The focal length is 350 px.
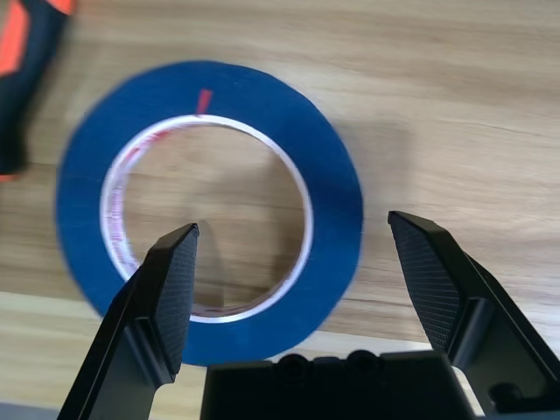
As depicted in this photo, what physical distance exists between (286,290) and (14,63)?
0.150 m

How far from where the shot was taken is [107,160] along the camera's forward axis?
0.150m

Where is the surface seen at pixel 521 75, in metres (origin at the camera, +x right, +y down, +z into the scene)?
(0.099, -0.054, 0.137)

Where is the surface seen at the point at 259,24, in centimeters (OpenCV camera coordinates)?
(-0.6, -7.5, 13.8)

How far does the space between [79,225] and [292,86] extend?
4.47 inches

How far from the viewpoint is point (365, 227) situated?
0.496 ft

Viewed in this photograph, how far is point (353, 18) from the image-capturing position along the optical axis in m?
0.136

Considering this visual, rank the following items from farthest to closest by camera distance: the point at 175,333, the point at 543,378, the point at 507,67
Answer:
the point at 507,67 → the point at 175,333 → the point at 543,378

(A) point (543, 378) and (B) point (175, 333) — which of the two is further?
(B) point (175, 333)

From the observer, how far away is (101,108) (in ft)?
0.485

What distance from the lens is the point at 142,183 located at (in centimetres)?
15.4

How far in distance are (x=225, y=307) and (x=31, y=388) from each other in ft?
0.351

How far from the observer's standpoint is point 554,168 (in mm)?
143

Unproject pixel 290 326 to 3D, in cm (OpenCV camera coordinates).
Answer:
(0.7, 5.4, 15.8)

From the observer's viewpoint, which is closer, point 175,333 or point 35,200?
point 175,333

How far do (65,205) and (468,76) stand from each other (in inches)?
7.14

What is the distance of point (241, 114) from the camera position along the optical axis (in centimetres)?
14.5

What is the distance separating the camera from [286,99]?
0.143 meters

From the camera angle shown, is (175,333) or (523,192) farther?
(523,192)

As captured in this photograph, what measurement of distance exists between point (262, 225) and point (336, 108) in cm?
5.9

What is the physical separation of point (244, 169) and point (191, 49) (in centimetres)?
5.4

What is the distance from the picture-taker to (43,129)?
0.151 m

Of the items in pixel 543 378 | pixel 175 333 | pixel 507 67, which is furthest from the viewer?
pixel 507 67
